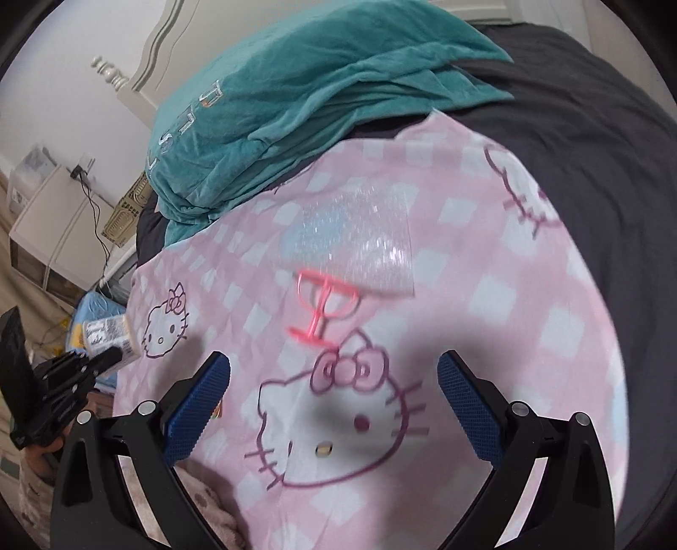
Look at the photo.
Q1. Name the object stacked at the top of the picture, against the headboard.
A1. teal pillows

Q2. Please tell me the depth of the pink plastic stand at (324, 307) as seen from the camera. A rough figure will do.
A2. 26 cm or so.

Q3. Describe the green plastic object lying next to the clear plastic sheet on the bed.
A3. The plastic object next to the clear sheet is pink, not green.

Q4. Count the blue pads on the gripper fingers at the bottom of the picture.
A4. There are two blue pads on the gripper fingers.

